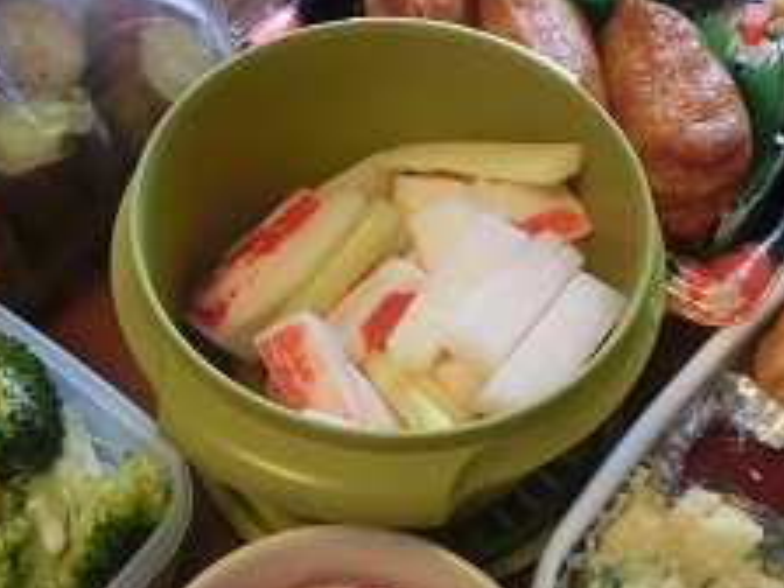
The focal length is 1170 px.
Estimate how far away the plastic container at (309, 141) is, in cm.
36.2
